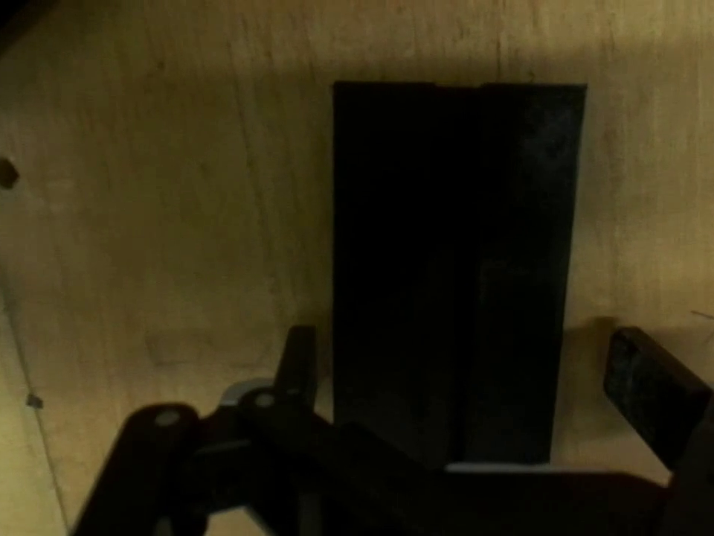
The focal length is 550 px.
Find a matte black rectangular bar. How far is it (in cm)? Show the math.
Location: (456, 155)
Edges: (455, 461), (459, 87)
Size in the image = √((459 − 455)² + (461 − 87)²) = 374 px
True size ≈ 10.7 cm
Depth = focal length × true size / size in the image = 550 × 10.7 / 374 = 15.7 cm
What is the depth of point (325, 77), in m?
0.148
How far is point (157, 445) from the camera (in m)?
0.098
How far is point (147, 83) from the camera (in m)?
0.148
